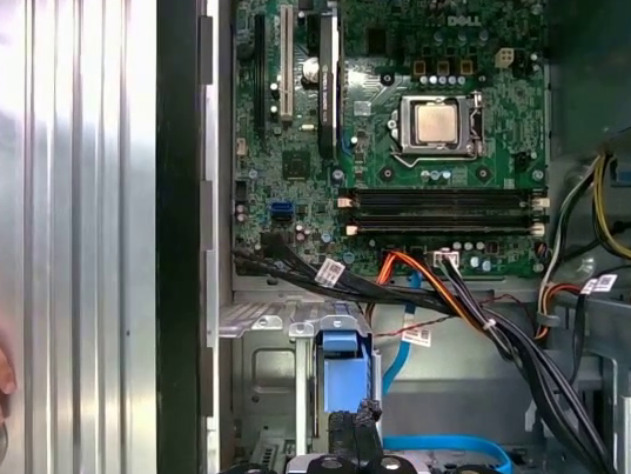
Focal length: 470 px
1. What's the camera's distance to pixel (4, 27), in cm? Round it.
I'd estimate 39 centimeters.
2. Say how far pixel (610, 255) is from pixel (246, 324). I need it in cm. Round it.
The distance is about 30 centimeters.
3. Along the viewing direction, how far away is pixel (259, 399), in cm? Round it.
Depth: 37 centimeters.
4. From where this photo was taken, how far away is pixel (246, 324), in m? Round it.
Approximately 0.23 meters.
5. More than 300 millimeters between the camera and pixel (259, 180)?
Yes
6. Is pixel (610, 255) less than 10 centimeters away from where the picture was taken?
No
